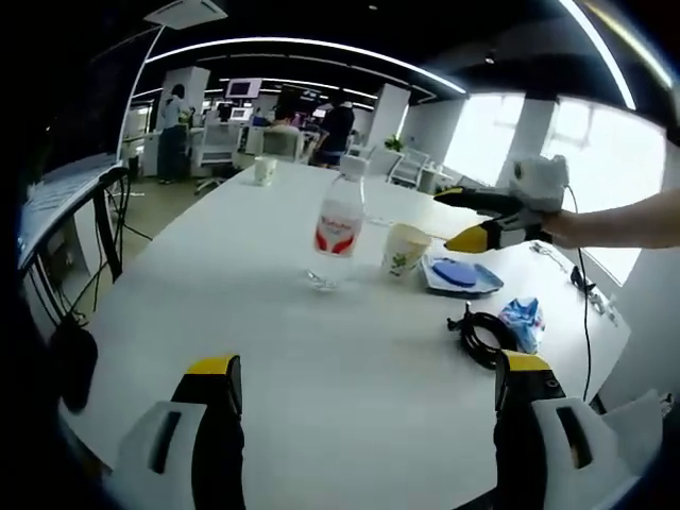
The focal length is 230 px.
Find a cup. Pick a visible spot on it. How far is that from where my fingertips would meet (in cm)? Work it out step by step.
Where the fingertips would meet: pixel (356, 348), depth ≈ 12.4 cm
Cup: pixel (407, 243), depth ≈ 33.0 cm
Ahead = object depth − fingertip depth = 33.0 − 12.4 = 20.6 cm
Right of the fingertips ≈ 7.2 cm
Down from the fingertips ≈ -7.7 cm
Total distance = √(ahead² + right² + down²) = √(20.6² + 7.2² + (-7.7)²) = 23.1 cm
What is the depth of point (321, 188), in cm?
71.1
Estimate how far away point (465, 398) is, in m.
0.20
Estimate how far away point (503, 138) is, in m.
2.69
